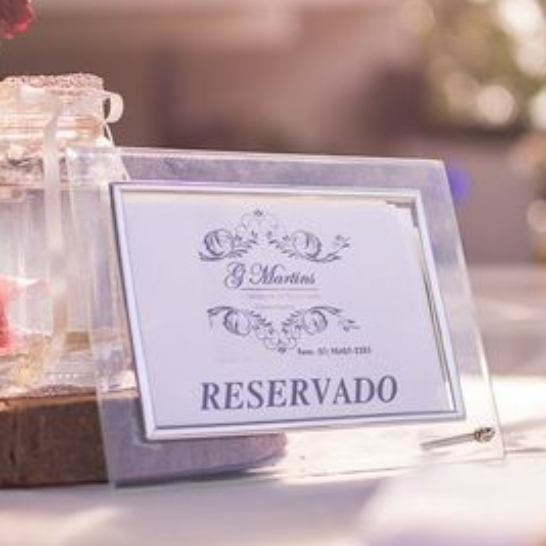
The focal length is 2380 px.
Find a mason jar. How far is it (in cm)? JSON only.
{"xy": [29, 238], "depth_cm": 108.3}
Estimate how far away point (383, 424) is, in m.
1.075
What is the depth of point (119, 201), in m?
1.055
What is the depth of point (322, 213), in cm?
111.8
